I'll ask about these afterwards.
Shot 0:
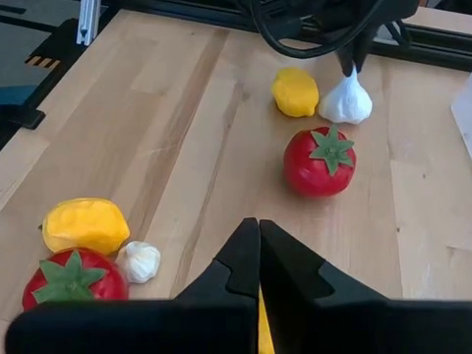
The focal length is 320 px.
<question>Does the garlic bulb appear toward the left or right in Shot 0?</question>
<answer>right</answer>
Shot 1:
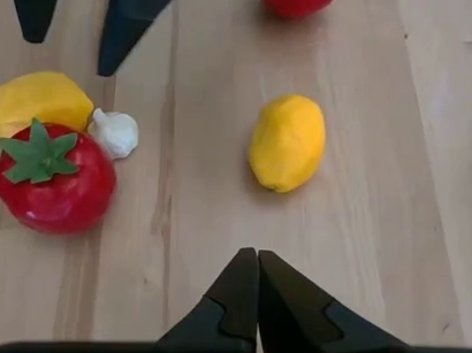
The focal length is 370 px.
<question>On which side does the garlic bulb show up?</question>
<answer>left</answer>
